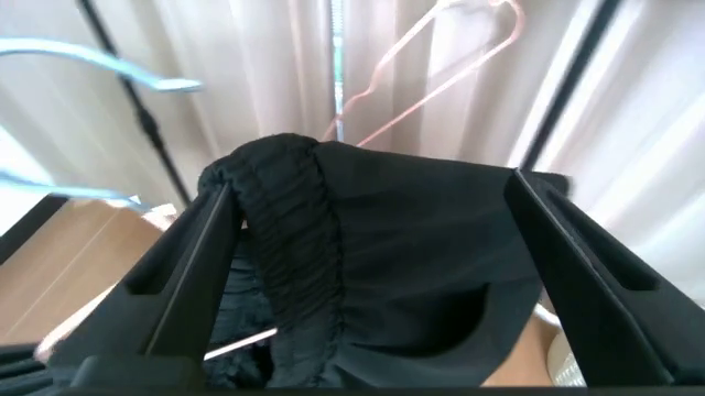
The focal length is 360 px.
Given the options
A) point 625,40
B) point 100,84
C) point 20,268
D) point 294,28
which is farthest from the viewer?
point 20,268

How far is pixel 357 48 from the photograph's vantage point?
26.27 inches

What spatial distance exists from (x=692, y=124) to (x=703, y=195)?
19.2 centimetres

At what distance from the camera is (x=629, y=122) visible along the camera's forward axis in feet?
2.05

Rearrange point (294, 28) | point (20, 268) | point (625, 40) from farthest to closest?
point (20, 268) > point (294, 28) > point (625, 40)

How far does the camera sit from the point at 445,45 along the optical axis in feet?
2.00

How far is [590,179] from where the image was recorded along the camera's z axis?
29.25 inches

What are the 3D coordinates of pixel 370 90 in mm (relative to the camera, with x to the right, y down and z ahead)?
(41, -227, 744)

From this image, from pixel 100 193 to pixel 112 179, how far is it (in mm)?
196

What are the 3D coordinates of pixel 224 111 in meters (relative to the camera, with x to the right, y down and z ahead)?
(-0.335, -0.230, 0.931)

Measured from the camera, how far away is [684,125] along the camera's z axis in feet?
1.95

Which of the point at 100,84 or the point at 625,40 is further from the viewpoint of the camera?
the point at 100,84

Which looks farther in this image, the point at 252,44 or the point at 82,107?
the point at 82,107

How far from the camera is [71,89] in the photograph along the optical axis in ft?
3.44

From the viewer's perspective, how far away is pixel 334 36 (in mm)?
661

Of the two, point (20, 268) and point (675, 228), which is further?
point (20, 268)

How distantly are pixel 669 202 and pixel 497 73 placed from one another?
47.4cm

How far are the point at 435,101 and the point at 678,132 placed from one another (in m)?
0.42

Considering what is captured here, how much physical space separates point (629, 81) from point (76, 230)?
1980mm

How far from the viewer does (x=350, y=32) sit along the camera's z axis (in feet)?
2.12

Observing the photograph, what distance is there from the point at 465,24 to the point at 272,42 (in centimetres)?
37.9

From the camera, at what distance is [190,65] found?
2.764ft

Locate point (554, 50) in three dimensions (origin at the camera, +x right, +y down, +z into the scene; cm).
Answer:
(32.2, -23.6, 55.5)
